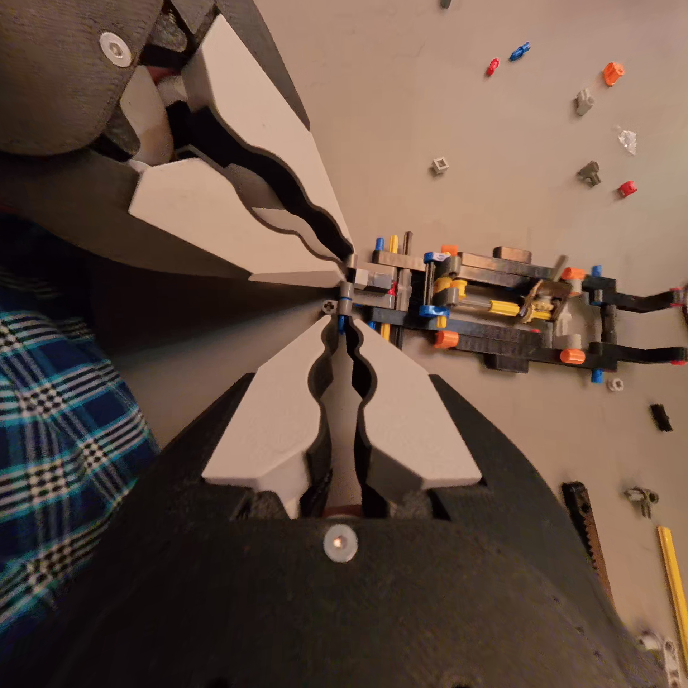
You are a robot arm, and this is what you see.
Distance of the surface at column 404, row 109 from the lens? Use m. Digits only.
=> 0.193
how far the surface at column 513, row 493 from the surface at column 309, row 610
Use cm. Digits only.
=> 4.6
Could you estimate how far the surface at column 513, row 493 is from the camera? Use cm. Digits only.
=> 6.1
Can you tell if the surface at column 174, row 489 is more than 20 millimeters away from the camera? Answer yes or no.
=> Yes
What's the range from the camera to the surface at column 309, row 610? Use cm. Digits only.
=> 4.2
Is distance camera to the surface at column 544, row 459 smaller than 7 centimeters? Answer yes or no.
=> No
